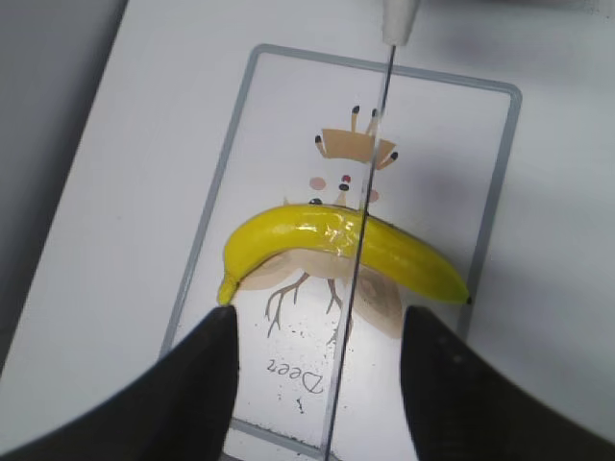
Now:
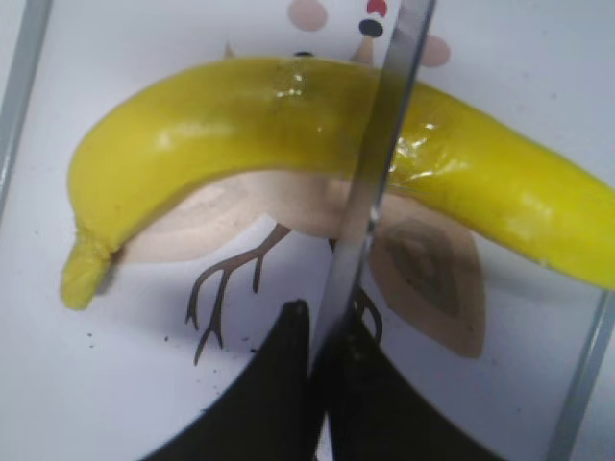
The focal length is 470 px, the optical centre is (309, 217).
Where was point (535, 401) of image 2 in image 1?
hidden
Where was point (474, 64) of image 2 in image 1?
[388, 202]
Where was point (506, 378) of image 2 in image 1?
hidden
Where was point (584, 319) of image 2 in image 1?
[452, 320]
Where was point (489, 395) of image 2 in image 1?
hidden
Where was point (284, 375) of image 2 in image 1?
on the gripper
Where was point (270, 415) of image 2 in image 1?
on the gripper
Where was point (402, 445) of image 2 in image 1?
on the gripper
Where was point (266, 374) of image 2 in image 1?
on the gripper
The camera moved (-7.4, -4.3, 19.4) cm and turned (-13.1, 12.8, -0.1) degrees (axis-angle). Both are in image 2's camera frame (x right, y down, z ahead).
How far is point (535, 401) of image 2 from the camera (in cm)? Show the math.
Match in image 1: hidden, so can't triangulate
Depth ≈ 17.6 cm
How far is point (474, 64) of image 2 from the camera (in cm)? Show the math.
Match in image 1: (388, 202)
Lens distortion: small
With the camera's turn undone = (388, 202) rotated by (13.1, -12.8, 0.1) degrees = (283, 92)
Parallax in x = 283 - 474 = -191 px
Pixels from centre = 283 - 309 = -26 px
Depth = (focal length × move right - pixels from centre × move ahead) / parallax = (470 × (-7.4) - (-26) × 19.4) / (-191) = (-3478 - (-504.4)) / (-191) = -2973.6 / (-191) = 15.6 cm
